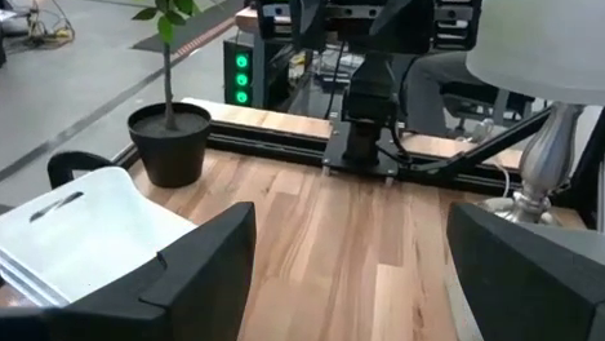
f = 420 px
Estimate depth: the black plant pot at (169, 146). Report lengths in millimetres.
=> 598 millimetres
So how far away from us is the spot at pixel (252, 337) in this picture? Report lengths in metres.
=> 0.450 metres
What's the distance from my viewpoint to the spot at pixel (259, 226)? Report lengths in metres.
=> 0.595 metres
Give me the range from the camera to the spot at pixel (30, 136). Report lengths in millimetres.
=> 2523 millimetres
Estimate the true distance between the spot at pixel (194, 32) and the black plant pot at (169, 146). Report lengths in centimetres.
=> 397.3 centimetres
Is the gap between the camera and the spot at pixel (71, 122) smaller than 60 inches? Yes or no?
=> no
